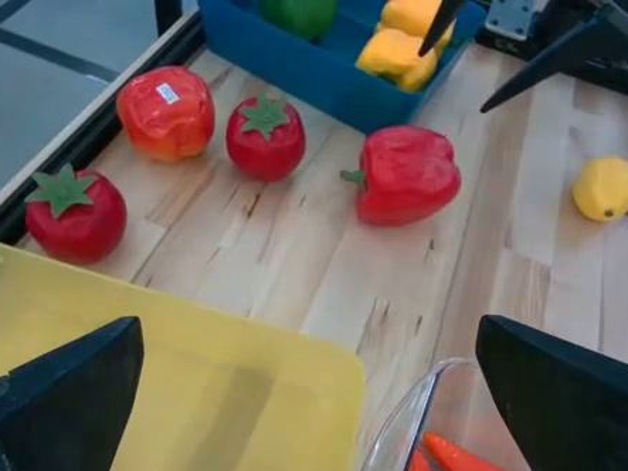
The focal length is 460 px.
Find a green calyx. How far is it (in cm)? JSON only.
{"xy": [60, 189], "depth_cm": 30.8}
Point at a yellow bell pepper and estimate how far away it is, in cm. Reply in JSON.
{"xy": [387, 58], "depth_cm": 41.4}
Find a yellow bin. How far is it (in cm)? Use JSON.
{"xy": [245, 413], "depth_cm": 30.8}
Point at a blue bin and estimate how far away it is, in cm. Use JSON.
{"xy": [312, 70], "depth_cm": 42.8}
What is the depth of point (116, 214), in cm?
32.5
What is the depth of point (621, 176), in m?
0.399
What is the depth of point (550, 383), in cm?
8.3
